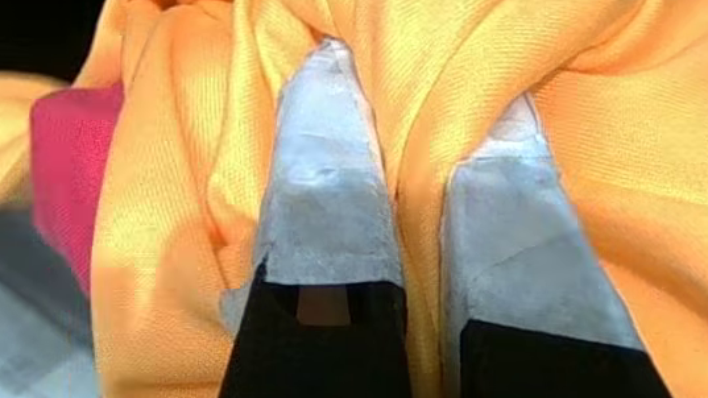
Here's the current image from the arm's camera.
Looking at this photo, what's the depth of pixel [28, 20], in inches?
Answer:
14.8 inches from the camera.
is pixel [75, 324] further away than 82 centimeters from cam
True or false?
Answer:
false
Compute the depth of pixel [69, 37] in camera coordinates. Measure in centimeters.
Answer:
Somewhere near 39.8 centimeters.
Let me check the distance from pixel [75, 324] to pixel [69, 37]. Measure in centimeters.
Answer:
Just about 17.6 centimeters.
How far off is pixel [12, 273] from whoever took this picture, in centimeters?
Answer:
Somewhere near 45.8 centimeters.
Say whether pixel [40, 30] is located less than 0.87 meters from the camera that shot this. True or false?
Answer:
true
